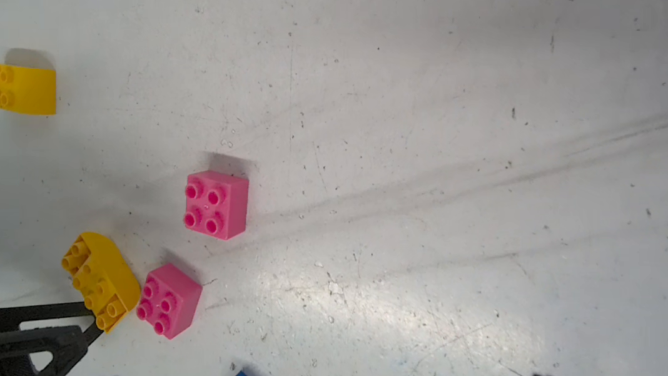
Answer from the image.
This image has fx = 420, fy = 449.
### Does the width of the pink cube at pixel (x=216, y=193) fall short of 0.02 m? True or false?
False.

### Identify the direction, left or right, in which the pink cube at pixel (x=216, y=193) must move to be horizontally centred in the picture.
Right.

